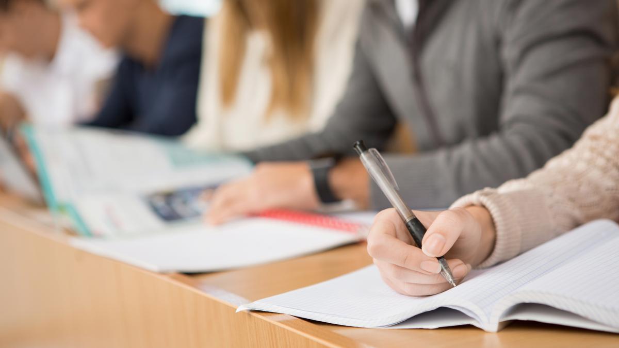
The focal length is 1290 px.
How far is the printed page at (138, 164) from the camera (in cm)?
206.2
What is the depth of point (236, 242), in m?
1.439
